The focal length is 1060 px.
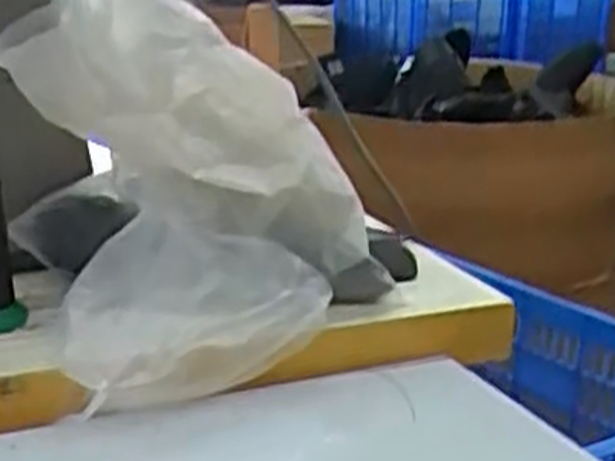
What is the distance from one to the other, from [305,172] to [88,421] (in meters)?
0.248

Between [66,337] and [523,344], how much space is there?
937 millimetres

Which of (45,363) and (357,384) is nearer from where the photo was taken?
(45,363)

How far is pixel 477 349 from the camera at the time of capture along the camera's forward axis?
2.747ft

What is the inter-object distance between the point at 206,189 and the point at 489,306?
24.2 cm

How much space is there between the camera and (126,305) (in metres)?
0.729

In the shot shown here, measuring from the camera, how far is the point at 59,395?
651 mm

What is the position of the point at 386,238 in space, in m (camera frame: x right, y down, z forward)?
(0.070, 0.007, 0.946)

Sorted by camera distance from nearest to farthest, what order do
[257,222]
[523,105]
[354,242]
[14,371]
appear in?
[14,371] → [257,222] → [354,242] → [523,105]

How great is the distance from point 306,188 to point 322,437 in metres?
0.180

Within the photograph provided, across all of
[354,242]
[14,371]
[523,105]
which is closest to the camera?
[14,371]

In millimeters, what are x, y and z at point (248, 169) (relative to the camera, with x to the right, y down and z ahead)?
(-43, -44, 773)

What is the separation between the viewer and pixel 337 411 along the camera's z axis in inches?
30.02

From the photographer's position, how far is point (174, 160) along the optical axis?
0.778 m

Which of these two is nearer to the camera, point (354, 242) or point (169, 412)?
point (169, 412)

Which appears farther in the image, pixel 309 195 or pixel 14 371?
pixel 309 195

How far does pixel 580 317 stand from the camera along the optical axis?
146.1 cm

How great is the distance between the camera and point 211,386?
27.04 inches

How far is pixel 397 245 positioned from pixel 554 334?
0.599 meters

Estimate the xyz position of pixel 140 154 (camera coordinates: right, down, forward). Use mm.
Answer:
(-123, -56, 773)

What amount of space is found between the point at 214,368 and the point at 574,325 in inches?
35.67

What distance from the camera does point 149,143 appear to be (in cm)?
75.9

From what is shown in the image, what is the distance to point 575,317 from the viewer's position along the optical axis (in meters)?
1.462
